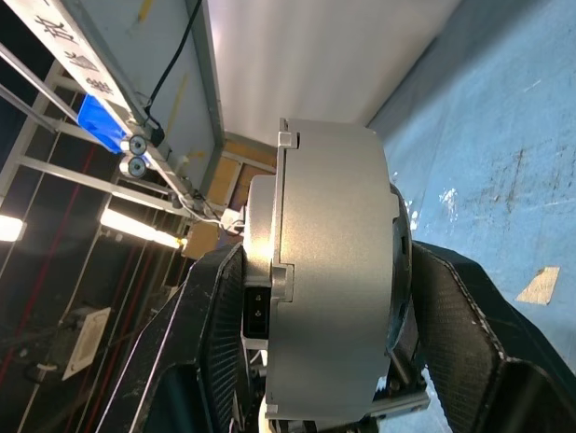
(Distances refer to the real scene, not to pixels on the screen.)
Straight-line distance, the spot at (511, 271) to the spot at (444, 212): 0.14 m.
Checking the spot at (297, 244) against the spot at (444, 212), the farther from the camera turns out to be the spot at (444, 212).
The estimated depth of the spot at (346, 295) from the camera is 0.08 m.
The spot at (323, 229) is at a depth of 0.09 m.
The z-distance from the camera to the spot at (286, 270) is 0.08 m.
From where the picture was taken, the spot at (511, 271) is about 0.26 m away.
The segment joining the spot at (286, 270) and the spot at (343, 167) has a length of 0.03 m.
